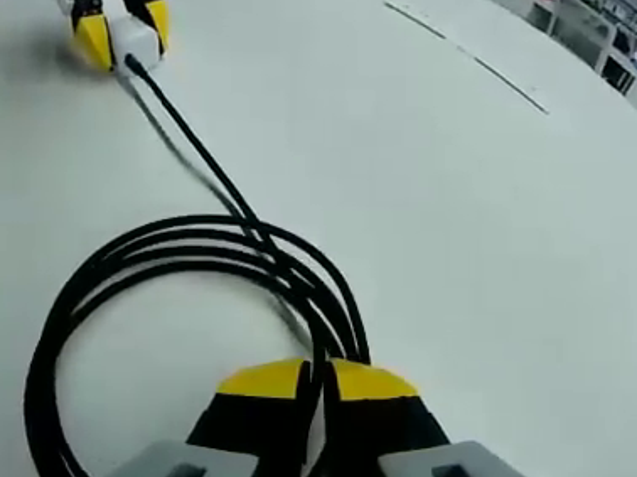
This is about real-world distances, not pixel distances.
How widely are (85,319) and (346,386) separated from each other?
4.49 inches

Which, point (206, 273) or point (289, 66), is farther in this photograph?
point (289, 66)

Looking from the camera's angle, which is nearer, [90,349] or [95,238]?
[90,349]

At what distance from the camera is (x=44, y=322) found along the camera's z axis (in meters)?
0.12

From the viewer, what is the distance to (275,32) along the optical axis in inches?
12.29

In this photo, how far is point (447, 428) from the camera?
135 mm

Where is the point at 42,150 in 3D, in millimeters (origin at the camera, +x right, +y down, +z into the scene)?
(-176, -51, 171)

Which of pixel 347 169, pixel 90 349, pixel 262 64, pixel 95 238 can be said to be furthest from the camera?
pixel 262 64

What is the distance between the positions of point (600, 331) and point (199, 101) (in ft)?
1.06

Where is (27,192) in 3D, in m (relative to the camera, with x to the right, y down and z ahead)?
(-0.167, -0.022, 0.153)

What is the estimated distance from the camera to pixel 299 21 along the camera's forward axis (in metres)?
0.34

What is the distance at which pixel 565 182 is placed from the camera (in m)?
0.27

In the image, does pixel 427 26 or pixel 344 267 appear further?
pixel 427 26

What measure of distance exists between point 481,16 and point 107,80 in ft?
2.37

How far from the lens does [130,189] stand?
0.17 meters

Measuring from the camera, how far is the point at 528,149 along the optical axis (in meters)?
0.29

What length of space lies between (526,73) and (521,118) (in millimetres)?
187

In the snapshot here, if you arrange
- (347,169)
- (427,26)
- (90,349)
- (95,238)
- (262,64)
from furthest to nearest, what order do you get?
(427,26) > (262,64) > (347,169) > (95,238) > (90,349)

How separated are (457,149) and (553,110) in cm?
24.8

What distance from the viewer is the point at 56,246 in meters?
0.14

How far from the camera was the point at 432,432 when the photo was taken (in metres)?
0.07

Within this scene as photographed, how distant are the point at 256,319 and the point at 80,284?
81 mm

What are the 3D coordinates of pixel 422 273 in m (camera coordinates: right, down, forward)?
(0.054, 0.019, 0.181)
